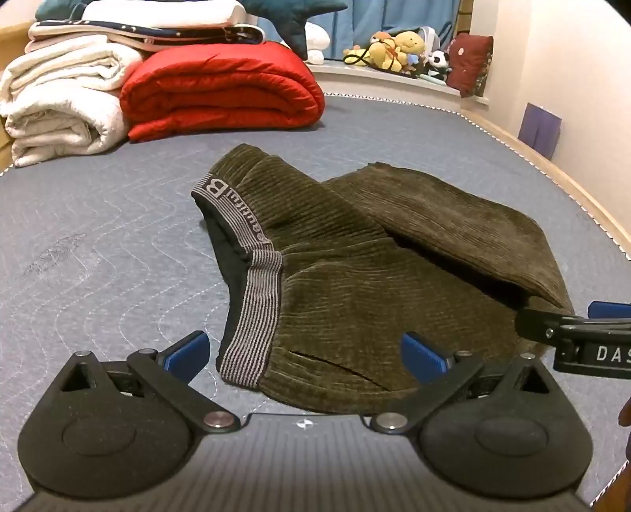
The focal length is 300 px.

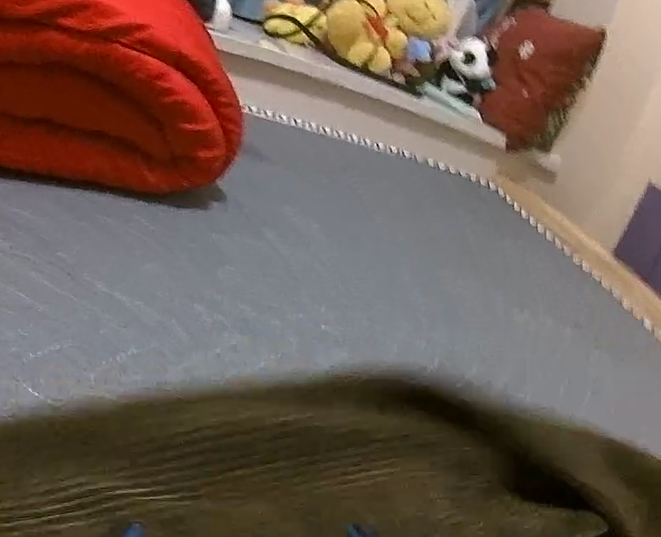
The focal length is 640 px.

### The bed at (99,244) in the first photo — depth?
37.7 centimetres

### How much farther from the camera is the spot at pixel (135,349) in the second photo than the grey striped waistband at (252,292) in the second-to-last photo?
15.1 centimetres

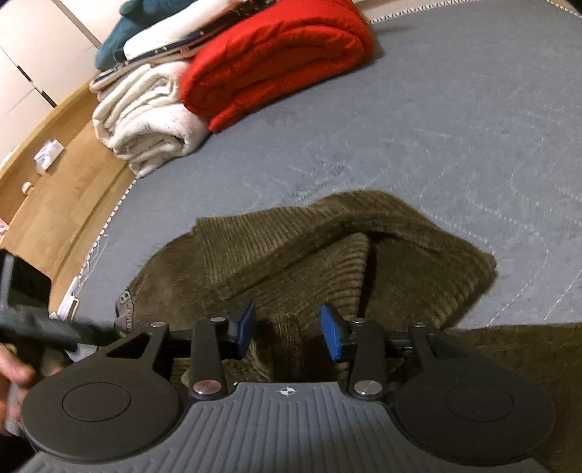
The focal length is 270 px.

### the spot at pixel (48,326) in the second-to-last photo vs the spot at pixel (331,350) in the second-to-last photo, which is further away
the spot at pixel (331,350) in the second-to-last photo

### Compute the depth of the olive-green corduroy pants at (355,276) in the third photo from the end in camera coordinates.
35.0 centimetres

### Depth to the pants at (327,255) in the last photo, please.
25.6 centimetres

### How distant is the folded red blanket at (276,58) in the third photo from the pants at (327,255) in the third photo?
58.5 centimetres

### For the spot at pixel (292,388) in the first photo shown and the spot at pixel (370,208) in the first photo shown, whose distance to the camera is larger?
the spot at pixel (370,208) in the first photo shown

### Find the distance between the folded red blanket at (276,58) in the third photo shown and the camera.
57.7 centimetres

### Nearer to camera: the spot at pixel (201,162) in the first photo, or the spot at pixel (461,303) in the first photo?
the spot at pixel (461,303) in the first photo

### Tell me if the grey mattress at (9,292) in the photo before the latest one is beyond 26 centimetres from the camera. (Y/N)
Y

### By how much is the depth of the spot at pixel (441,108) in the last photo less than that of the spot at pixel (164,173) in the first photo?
23.0 centimetres

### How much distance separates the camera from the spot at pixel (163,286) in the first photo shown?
33.2 centimetres

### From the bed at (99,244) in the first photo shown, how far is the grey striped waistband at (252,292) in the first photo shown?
28.4 centimetres

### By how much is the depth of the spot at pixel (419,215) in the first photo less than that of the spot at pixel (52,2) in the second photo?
13.0 centimetres

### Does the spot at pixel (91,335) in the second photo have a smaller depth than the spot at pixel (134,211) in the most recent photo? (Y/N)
Y

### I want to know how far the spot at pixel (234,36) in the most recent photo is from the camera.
54.5 centimetres

